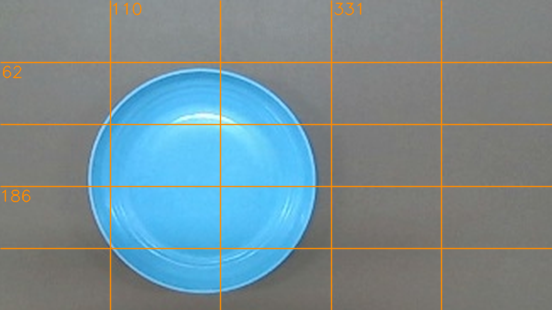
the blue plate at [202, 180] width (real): 7.8 inches
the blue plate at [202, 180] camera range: 23.2 inches
